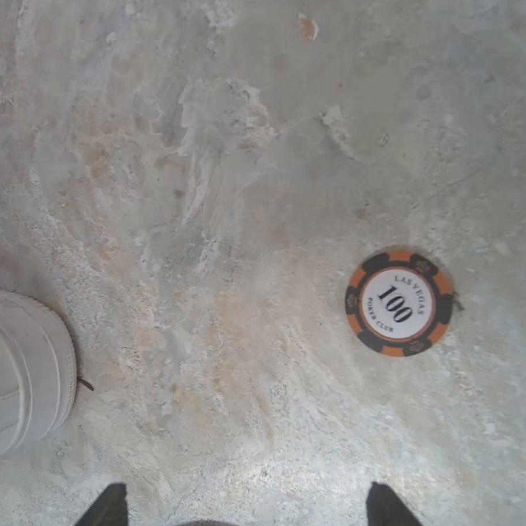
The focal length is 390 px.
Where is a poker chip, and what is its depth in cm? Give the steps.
Location: (400, 303)
Opposite edges: (378, 352), (419, 254)
Apparent size = √((419 - 378)² + (352 - 254)²) = 106 px
True size ≈ 4.1 cm
Depth = focal length × true size / apparent size = 390 × 4.1 / 106 = 15.1 cm
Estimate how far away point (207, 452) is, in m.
0.202
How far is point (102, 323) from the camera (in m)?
0.221
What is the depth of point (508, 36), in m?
0.137
